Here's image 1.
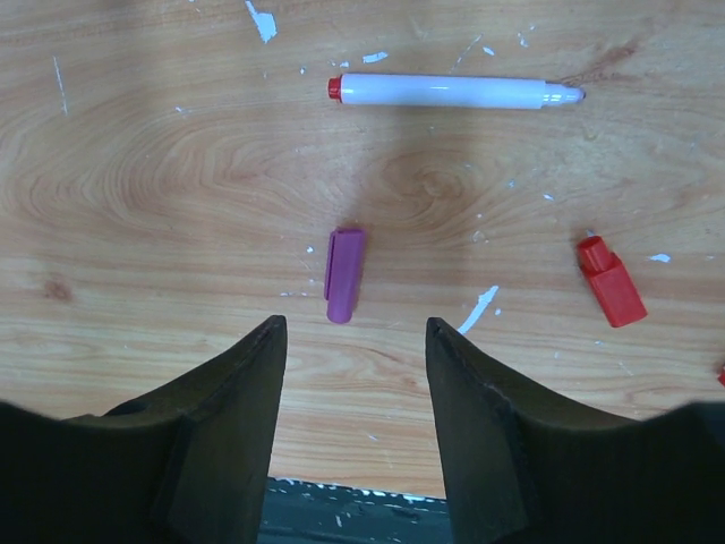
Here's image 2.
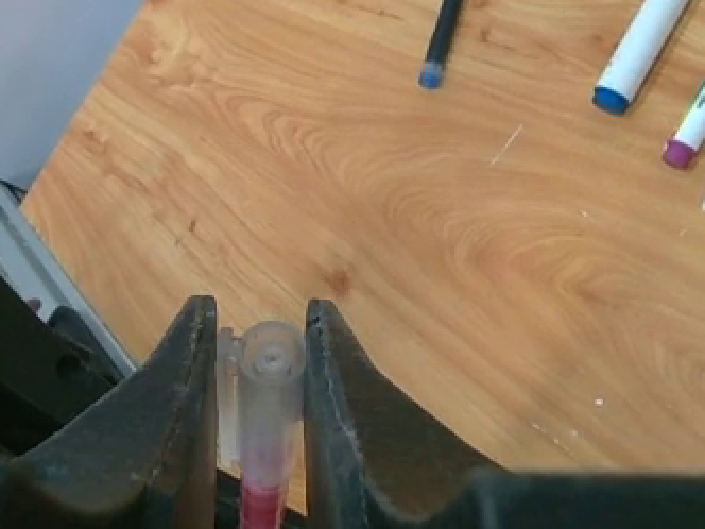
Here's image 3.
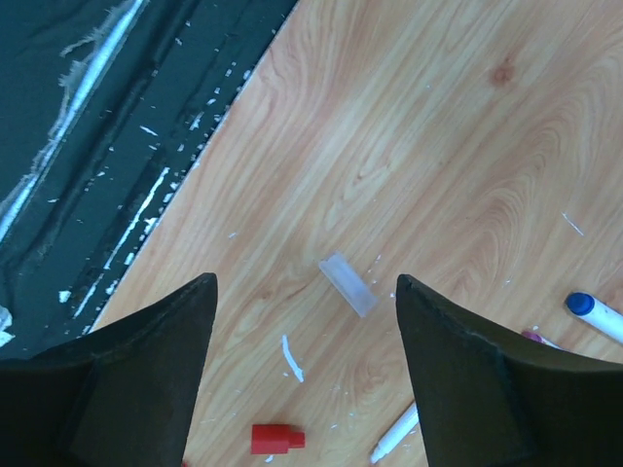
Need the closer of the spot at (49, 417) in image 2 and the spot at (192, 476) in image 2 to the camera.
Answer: spot at (192, 476) in image 2
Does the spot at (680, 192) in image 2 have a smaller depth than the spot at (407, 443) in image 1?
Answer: Nope
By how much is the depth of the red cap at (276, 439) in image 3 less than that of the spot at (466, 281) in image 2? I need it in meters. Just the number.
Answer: 0.139
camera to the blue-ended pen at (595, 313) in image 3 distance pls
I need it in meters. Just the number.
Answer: 0.234
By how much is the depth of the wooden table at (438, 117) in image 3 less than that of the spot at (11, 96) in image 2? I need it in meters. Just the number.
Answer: 0.455
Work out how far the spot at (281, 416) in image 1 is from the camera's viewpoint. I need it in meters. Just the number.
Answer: 0.229
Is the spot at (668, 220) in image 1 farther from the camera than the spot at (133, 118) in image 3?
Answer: Nope
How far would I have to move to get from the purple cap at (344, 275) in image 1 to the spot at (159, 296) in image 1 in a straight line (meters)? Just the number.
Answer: 0.099
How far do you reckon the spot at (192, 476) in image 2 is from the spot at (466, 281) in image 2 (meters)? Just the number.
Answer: 0.297
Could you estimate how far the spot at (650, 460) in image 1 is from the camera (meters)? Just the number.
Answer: 0.040
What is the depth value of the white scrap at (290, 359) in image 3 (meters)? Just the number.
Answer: 0.233
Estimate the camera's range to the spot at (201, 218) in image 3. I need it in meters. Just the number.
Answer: 0.212
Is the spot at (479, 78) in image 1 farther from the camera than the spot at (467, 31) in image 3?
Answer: Nope
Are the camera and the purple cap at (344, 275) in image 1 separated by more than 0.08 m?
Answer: Yep
